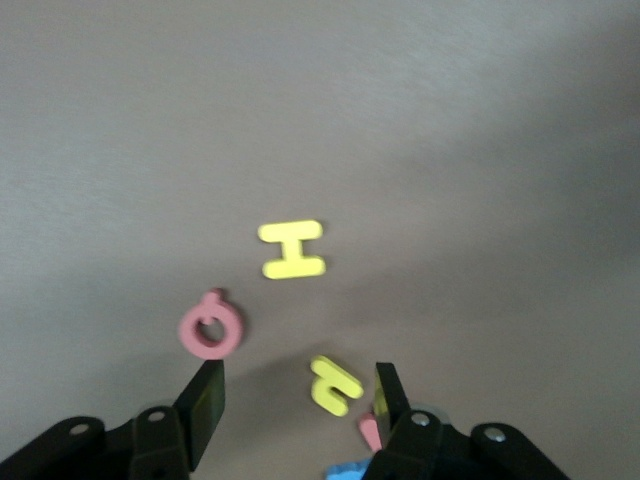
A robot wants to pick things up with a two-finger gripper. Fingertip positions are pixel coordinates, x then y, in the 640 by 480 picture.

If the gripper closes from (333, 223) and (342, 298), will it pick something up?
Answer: No

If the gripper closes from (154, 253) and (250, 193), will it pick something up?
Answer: No

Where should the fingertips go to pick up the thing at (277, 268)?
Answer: [[241, 250], [341, 245]]

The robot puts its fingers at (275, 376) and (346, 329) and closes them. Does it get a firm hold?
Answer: No

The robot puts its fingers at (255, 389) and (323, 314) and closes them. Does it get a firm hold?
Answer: No

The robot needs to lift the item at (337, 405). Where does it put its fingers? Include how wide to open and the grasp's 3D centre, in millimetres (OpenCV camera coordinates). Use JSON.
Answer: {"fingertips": [[305, 412], [353, 353]], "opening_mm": 46, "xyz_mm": [4, 82, 227]}

